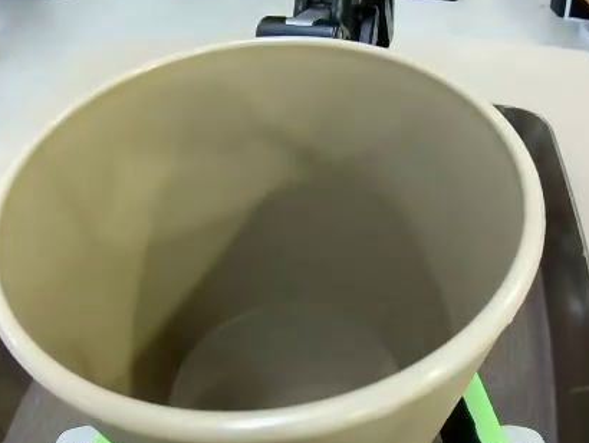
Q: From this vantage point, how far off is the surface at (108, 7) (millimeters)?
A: 3152 millimeters, roughly.
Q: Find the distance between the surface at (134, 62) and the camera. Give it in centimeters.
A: The surface at (134, 62) sits about 48.9 centimeters away.
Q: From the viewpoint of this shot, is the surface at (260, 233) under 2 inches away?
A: no
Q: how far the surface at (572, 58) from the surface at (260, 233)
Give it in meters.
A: Estimated: 0.442 meters.
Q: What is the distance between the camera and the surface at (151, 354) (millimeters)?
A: Depth: 129 millimeters.
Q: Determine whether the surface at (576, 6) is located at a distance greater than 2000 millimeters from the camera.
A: yes
